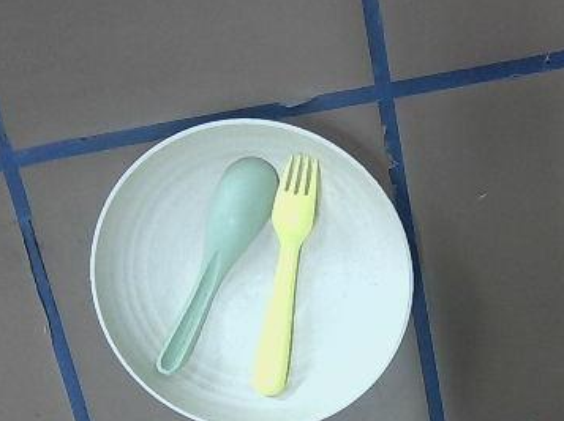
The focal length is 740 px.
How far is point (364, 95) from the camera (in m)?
0.45
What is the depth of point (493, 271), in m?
0.48
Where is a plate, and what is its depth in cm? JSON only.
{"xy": [354, 278], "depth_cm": 47.8}
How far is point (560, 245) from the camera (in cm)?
47.5
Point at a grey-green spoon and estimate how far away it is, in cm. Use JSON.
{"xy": [239, 215], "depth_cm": 45.3}
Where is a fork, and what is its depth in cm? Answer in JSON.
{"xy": [299, 188], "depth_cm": 45.2}
